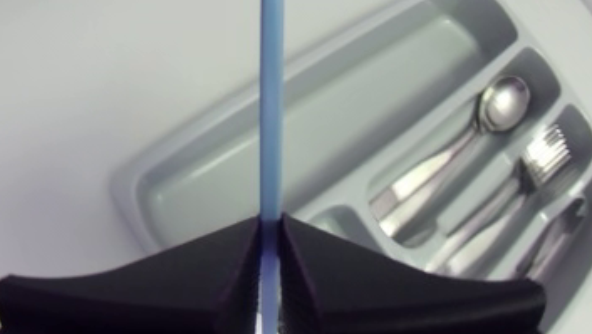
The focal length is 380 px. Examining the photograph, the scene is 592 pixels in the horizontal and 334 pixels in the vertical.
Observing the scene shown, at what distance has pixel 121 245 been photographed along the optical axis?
9.41 inches

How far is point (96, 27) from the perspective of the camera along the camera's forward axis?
281mm

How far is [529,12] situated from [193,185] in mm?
432

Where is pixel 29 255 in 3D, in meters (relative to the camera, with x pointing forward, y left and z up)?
(0.222, 0.190, -0.070)

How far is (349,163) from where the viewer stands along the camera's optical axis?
283mm

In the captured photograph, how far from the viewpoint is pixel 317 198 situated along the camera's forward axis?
0.227m

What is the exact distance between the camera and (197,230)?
251 millimetres

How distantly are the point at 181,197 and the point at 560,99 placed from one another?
0.322m

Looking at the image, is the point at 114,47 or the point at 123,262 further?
the point at 114,47

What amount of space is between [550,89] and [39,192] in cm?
43.3

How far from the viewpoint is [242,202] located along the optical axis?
0.262m

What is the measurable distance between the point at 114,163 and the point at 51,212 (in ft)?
0.203

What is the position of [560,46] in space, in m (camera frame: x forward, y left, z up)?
(0.378, -0.337, 0.140)

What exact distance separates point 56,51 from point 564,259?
1.602 ft

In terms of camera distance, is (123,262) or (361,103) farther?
(361,103)

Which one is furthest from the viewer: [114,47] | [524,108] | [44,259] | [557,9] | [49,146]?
[557,9]

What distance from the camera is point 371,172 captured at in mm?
234

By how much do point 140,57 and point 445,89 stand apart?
0.263m

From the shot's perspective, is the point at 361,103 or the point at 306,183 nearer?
the point at 306,183

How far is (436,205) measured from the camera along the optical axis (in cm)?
27.8

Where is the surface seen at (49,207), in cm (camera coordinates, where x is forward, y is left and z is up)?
(23.5, 17.7, -3.4)

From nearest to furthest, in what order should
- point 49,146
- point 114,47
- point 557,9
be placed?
1. point 49,146
2. point 114,47
3. point 557,9

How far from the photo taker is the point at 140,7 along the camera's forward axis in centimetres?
29.3
